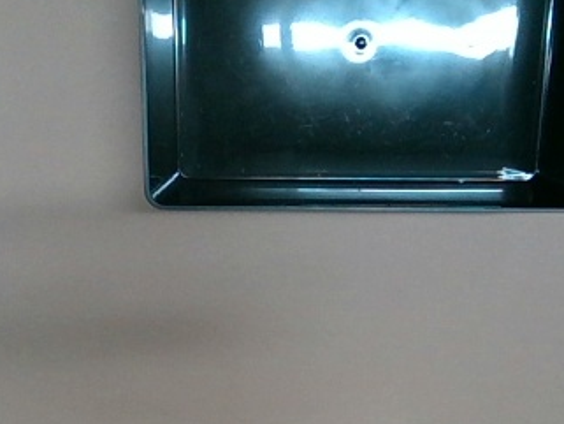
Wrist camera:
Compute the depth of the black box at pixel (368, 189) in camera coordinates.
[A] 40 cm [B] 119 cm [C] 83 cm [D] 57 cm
[D]

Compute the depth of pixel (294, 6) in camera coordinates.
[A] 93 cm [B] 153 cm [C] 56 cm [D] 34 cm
[C]

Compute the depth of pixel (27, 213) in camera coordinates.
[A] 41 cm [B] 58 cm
[B]

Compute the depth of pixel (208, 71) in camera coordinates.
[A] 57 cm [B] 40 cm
[A]

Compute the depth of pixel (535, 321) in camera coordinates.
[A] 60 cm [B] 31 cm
[A]

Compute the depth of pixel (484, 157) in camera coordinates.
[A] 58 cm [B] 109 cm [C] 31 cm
[A]

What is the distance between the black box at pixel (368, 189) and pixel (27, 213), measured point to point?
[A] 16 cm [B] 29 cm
[B]

